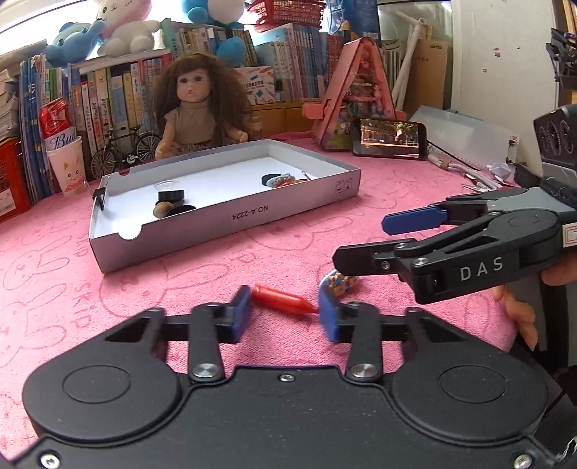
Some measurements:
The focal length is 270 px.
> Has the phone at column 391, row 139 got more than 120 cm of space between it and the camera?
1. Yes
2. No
2. No
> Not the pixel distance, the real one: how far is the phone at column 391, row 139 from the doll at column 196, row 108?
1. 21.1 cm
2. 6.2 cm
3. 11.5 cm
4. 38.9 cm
4. 38.9 cm
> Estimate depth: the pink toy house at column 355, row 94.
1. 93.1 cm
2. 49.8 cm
2. 49.8 cm
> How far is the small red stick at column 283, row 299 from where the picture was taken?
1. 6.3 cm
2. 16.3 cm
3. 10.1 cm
2. 16.3 cm
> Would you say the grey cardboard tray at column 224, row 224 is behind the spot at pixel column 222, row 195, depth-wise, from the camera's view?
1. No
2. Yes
1. No
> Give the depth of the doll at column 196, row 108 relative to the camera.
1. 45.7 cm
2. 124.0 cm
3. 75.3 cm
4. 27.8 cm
1. 45.7 cm
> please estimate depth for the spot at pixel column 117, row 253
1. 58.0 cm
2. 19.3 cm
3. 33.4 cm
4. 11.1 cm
2. 19.3 cm
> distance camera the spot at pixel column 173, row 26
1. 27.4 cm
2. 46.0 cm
2. 46.0 cm
